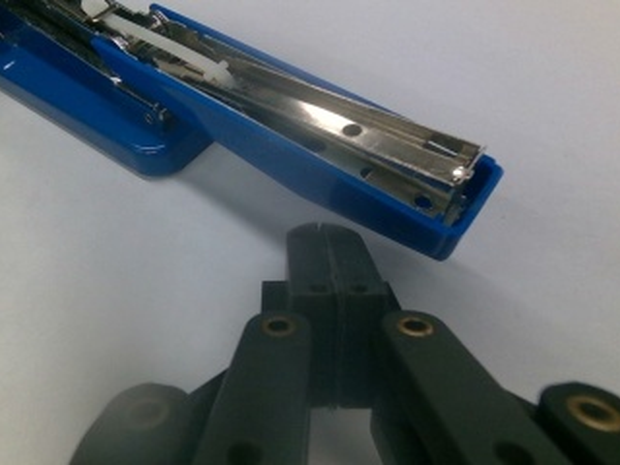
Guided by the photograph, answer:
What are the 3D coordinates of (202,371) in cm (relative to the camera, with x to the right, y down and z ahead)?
(-2.6, 3.4, 10.1)

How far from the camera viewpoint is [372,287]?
2.95 inches

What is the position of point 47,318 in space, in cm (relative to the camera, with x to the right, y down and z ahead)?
(-6.9, 2.3, 10.5)

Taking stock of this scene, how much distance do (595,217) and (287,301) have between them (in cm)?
10.7

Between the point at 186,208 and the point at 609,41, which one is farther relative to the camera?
the point at 609,41

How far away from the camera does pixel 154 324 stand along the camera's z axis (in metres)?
0.11

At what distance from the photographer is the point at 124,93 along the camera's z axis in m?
0.13

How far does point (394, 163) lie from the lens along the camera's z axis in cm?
8.9

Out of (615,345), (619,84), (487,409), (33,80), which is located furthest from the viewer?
(619,84)

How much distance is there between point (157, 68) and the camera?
4.41 inches

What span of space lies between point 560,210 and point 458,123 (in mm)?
44

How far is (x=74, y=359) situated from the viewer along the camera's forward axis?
100mm

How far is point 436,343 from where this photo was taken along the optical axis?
0.07m

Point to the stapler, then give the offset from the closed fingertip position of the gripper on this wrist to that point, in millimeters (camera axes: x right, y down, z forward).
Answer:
(278, 117), offset (-9, -34, -12)

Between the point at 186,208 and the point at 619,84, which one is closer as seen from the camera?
the point at 186,208

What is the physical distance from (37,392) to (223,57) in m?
0.10

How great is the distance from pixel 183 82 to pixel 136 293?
2.27 inches

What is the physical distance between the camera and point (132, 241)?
0.390 ft
